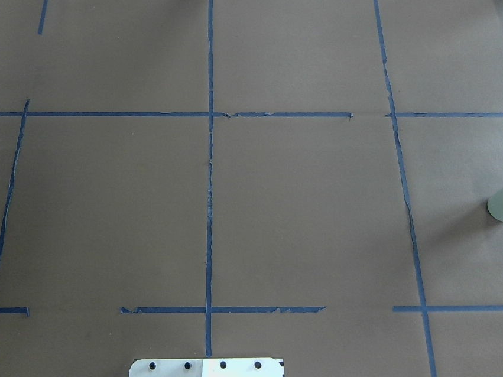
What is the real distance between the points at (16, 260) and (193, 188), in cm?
36.6
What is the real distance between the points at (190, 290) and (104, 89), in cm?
48.0
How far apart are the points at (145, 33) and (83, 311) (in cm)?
62.7
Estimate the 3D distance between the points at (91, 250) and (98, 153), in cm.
20.3
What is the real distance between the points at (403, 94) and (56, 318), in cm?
85.8
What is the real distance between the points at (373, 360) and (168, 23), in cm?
83.5
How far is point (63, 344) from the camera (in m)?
0.733
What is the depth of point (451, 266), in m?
0.790
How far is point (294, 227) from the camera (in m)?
0.815
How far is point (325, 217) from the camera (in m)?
0.821
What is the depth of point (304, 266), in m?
0.786
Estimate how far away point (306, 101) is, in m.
0.911
